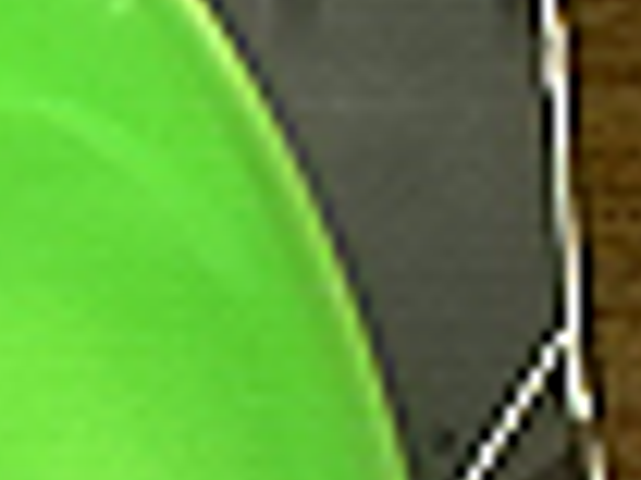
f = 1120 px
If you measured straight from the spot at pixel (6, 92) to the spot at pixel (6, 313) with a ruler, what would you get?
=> That's roughly 3.3 centimetres.
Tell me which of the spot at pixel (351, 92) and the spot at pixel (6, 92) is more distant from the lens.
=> The spot at pixel (351, 92) is deeper.
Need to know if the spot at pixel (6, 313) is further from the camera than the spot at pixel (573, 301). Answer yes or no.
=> no
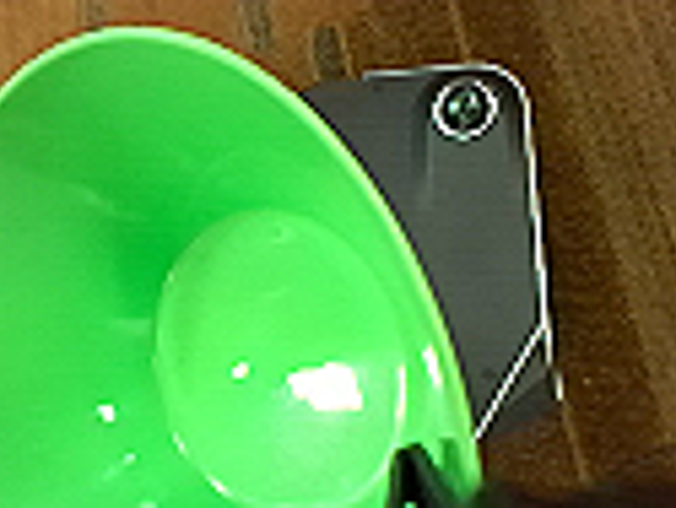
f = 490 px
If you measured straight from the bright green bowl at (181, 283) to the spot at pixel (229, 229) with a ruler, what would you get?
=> That's roughly 2.9 centimetres.
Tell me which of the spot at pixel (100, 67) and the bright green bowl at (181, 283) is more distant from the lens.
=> The bright green bowl at (181, 283) is deeper.
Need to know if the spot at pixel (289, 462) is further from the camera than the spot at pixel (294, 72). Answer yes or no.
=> no
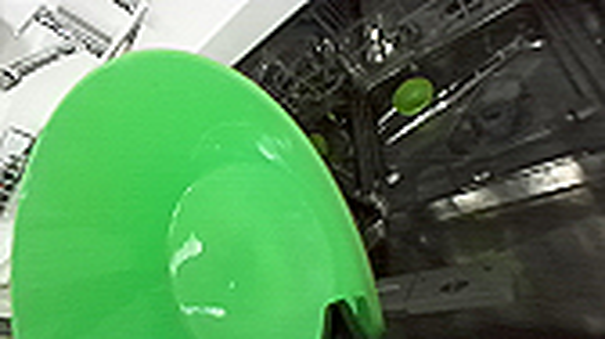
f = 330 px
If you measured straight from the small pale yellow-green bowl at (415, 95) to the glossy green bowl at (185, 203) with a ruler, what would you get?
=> That's roughly 61.2 centimetres.
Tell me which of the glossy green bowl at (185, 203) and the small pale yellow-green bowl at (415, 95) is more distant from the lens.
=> The small pale yellow-green bowl is deeper.
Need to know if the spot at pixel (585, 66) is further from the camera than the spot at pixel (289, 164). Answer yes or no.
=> yes
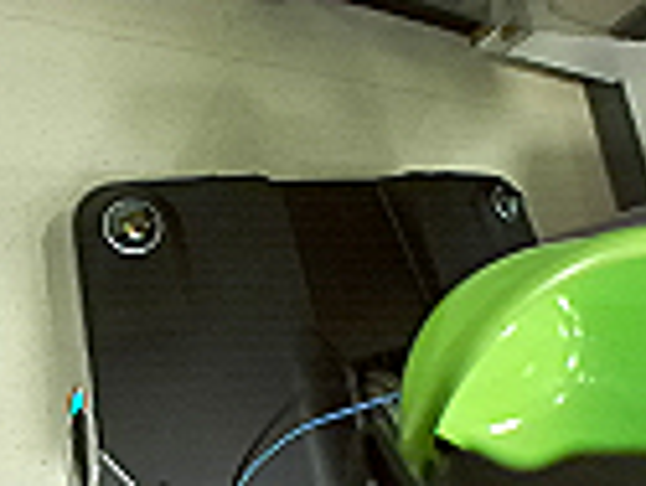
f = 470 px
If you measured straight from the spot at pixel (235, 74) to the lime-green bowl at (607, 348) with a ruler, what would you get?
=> That's roughly 89.1 centimetres.
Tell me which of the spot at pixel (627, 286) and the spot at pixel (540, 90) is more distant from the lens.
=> The spot at pixel (540, 90) is deeper.
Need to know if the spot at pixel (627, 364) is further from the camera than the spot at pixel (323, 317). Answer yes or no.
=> no
